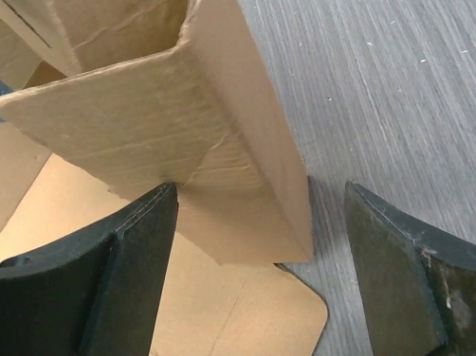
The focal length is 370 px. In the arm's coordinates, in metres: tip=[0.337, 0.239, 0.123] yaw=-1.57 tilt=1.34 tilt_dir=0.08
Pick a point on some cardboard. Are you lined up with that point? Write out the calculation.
Cardboard: pixel (230, 315)
Spot straight below the gripper: (256, 188)
Gap right in the image ~ -0.057 m
Gap up in the image ~ -0.044 m
Image right, in the arm's axes = (cos(yaw), sin(yaw)) = (cos(-1.57), sin(-1.57)) = (0.001, -1.000)
Image up, in the arm's axes = (-sin(yaw), cos(yaw)) = (1.000, 0.001)
Move = gap right * image right + gap up * image up = -0.057 * (0.001, -1.000) + (-0.044) * (1.000, 0.001) = (-0.044, 0.057) m
Target = tip + move = (0.337, 0.239) + (-0.044, 0.057) = (0.293, 0.296) m
Distance to move = sqrt((-0.044)**2 + 0.057**2) = 0.072 m
Lined up (within 0.02 m)? 0.072 >= 0.02, so no
